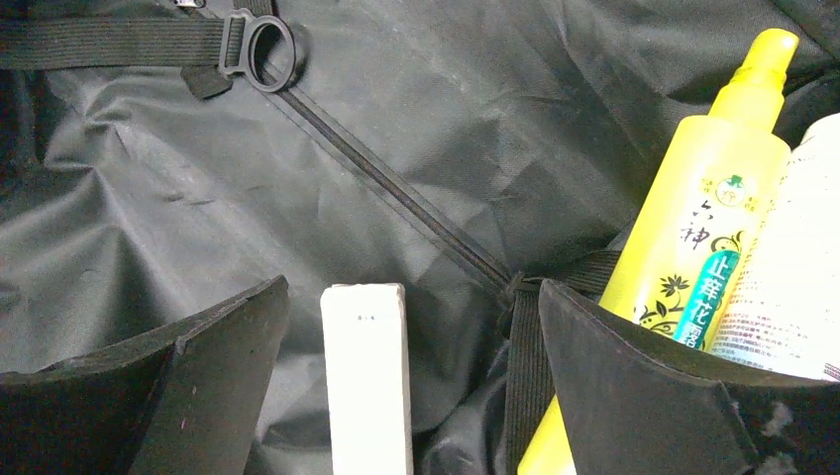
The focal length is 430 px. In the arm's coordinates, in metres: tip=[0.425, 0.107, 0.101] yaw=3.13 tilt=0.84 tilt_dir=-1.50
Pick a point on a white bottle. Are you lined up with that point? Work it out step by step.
White bottle: at (777, 331)
Spot straight below the gripper: (431, 264)
Error right in the picture ≈ 0.127 m
Error up in the picture ≈ -0.014 m
Picture right, in the arm's axes = (cos(yaw), sin(yaw)) = (cos(3.13), sin(3.13)) = (-1.000, 0.012)
Picture up, in the arm's axes = (-sin(yaw), cos(yaw)) = (-0.012, -1.000)
Move = error right × picture right + error up × picture up = 0.127 × (-1.000, 0.012) + (-0.014) × (-0.012, -1.000) = (-0.127, 0.016) m
Goal = tip + move = (0.425, 0.107) + (-0.127, 0.016) = (0.298, 0.123) m
Length of the move = √((-0.127)² + 0.016²) = 0.128 m
Lined up (within 0.02 m)? 0.128 ≥ 0.02, so no
